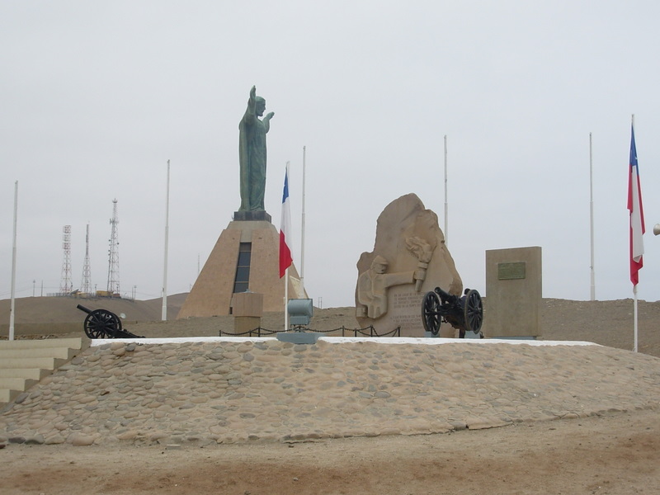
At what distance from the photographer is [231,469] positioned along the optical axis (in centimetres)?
732

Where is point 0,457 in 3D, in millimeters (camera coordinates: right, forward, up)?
(-3743, 8516, -2385)

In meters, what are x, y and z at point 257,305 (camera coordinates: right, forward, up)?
(-1.64, 17.00, -1.32)

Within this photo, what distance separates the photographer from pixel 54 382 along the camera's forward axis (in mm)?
10742

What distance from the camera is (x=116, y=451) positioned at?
28.3 feet

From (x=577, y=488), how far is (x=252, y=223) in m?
23.4

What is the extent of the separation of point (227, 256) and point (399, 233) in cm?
1338

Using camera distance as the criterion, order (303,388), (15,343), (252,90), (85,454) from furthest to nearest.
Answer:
(252,90)
(15,343)
(303,388)
(85,454)

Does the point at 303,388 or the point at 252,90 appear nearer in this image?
the point at 303,388

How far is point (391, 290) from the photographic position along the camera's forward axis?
16484 millimetres

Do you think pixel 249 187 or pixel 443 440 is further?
pixel 249 187

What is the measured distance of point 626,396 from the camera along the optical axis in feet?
38.7

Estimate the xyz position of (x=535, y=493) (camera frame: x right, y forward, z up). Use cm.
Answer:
(184, 670, -220)

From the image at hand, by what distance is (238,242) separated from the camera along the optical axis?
29141 millimetres

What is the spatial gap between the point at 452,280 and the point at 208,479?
917cm

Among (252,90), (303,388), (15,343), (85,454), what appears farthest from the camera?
(252,90)

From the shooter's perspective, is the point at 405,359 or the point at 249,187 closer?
the point at 405,359

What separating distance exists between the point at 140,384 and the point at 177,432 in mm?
1528

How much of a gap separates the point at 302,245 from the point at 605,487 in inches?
722

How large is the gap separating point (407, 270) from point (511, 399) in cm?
596

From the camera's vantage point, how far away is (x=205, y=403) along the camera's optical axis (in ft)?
32.2

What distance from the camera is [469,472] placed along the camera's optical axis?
7238mm

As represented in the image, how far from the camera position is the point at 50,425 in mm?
9727
